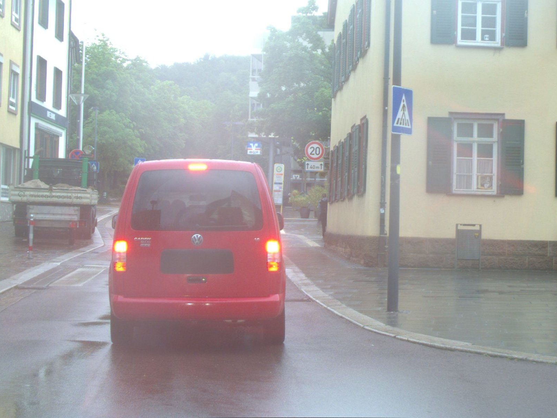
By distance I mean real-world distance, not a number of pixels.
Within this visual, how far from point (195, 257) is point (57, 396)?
2337mm

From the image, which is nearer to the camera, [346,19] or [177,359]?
[177,359]

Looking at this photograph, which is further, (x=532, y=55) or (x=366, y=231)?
(x=366, y=231)

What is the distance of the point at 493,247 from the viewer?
24.2m

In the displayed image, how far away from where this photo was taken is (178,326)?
1116 cm

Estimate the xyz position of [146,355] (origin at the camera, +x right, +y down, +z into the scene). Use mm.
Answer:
(-1231, 1361, 11157)

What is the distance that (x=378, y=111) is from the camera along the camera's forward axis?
997 inches

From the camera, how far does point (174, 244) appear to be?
11094mm

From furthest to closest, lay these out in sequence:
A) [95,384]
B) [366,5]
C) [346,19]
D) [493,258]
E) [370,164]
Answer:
[346,19] > [366,5] > [370,164] > [493,258] > [95,384]

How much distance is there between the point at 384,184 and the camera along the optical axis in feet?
79.7

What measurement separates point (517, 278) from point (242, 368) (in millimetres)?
14315

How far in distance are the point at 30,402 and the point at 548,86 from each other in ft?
58.1

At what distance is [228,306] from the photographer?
36.2 feet

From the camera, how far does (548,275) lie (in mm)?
23882

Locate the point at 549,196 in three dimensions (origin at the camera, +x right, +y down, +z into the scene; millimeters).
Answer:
(5556, -252, 24376)

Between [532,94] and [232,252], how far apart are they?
48.3 ft

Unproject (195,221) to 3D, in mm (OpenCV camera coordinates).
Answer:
(-770, 112, 11121)

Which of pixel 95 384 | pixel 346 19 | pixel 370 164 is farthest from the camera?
pixel 346 19

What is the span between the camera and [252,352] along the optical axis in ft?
36.6

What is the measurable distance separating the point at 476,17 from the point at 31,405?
1767 cm

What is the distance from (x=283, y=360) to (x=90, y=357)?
70.5 inches

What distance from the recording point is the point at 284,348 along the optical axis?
11175mm

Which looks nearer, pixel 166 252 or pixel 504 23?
pixel 166 252
